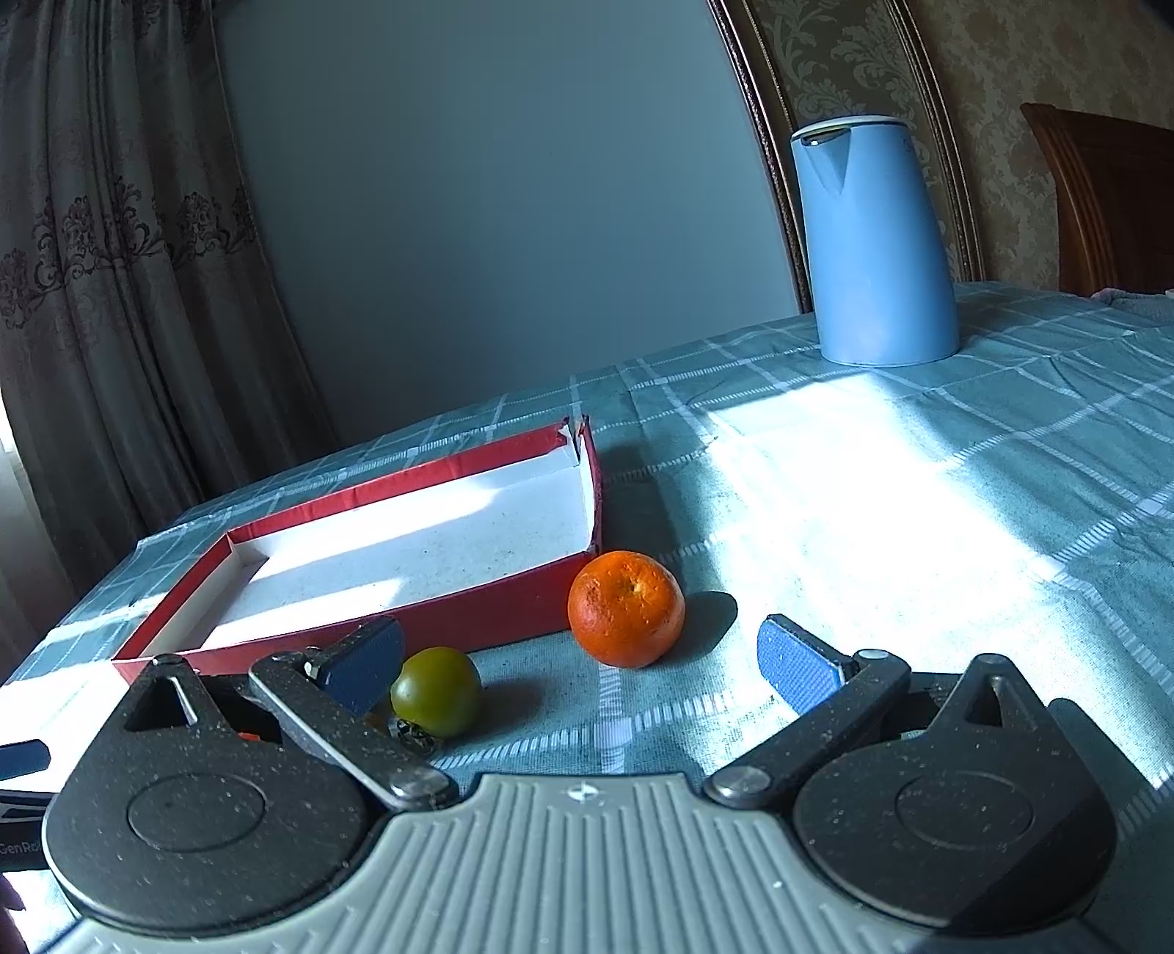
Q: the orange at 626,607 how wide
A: 4.5 cm
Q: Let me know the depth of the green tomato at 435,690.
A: 18.5 cm
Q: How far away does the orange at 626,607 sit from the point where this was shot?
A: 19.3 cm
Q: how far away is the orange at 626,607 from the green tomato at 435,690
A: 7.6 cm
